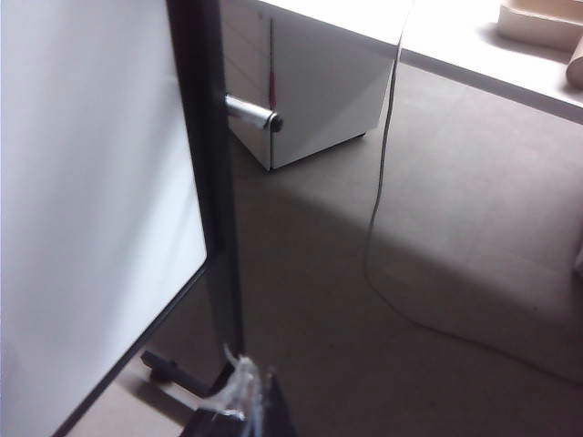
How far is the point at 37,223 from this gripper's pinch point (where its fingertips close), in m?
0.20

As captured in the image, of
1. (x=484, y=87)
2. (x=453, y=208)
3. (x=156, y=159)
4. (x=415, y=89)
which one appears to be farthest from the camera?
(x=415, y=89)

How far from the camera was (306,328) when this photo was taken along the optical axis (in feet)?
3.51

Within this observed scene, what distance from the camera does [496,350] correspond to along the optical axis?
1059 millimetres

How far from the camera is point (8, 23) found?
18.2 cm

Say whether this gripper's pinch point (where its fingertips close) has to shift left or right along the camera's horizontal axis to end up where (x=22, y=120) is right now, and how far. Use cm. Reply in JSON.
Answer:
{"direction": "left", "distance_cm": 12.8}

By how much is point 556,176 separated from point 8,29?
1727 millimetres

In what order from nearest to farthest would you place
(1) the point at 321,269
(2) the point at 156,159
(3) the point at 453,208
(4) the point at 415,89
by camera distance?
(2) the point at 156,159, (1) the point at 321,269, (3) the point at 453,208, (4) the point at 415,89

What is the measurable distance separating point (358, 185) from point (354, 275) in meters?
0.38

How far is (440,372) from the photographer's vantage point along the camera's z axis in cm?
101.4

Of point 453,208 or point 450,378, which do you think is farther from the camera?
point 453,208

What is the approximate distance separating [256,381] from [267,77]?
46.48 inches

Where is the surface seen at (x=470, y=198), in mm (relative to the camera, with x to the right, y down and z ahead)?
(590, -74, 1429)

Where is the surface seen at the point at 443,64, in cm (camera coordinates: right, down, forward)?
(23.2, -25.1, 67.0)

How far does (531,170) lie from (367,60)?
29.48 inches

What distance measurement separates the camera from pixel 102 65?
23.6cm

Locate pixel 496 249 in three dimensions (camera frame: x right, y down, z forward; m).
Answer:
(0.608, 0.093, 1.279)

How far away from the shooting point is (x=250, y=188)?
1.40 m

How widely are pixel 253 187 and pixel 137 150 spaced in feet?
3.69

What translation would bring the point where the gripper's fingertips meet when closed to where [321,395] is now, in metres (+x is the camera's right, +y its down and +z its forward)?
(0.060, 0.370, 0.865)

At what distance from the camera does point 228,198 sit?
1.328ft

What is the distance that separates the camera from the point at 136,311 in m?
0.35

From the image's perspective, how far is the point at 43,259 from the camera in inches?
9.78

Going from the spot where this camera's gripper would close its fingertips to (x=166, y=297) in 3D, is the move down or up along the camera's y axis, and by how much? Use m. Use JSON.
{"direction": "down", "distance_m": 0.035}

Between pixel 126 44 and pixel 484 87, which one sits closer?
pixel 126 44

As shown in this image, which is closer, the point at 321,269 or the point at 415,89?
the point at 321,269

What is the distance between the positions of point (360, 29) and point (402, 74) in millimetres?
1367
